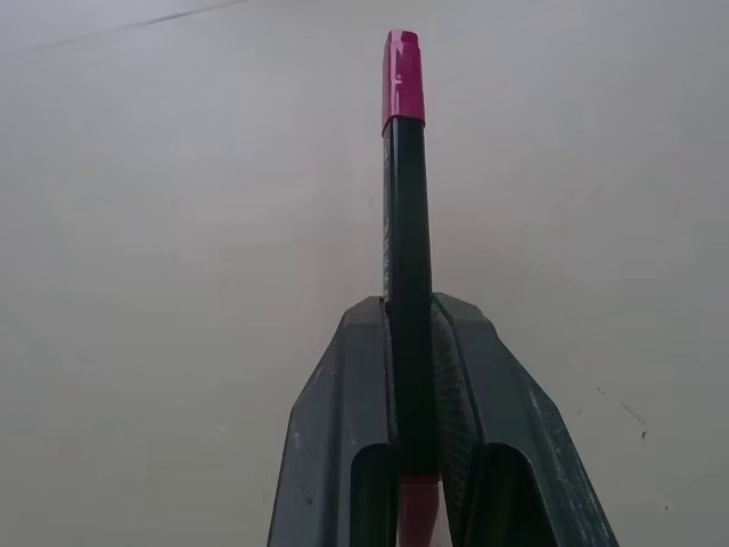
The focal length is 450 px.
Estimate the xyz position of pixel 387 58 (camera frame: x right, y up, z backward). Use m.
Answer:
(0.006, 0.055, -0.113)

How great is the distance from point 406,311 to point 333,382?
2.4 cm

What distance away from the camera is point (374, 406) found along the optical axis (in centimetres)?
6.3

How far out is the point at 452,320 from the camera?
8.0 cm

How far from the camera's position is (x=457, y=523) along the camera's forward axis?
6.7cm

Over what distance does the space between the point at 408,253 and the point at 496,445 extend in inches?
1.73

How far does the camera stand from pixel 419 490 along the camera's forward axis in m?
0.078

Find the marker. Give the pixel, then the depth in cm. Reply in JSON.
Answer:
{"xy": [407, 252], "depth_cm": 9.3}

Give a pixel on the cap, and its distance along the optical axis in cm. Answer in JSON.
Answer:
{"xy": [401, 78], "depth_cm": 10.9}

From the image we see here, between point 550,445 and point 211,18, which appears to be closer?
point 550,445

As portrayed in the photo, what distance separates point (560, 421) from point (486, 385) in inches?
0.45

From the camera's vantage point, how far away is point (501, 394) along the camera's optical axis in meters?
0.065

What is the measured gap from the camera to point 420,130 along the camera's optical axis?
0.105 m

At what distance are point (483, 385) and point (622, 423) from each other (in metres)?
0.081

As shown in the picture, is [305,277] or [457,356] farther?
[305,277]

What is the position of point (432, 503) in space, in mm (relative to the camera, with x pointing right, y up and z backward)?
(12, -40, -79)

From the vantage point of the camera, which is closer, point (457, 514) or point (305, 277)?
point (457, 514)

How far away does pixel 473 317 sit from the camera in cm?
8.1

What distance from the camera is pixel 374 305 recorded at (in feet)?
0.300
